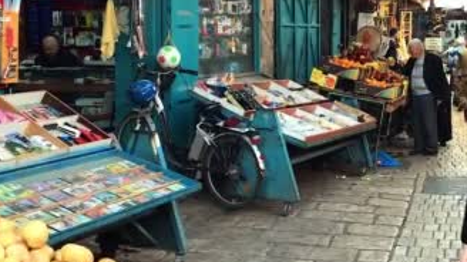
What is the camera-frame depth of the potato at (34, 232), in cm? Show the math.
Edges: (20, 233), (50, 233)
True size parallel to the image plane ≈ 13.3 cm
Apparent size = 50 - 20 = 30 px
Focal length ≈ 730 px
Distance from the camera = focal length × true size / apparent size = 730 × 13.3 / 30 = 323.6 cm
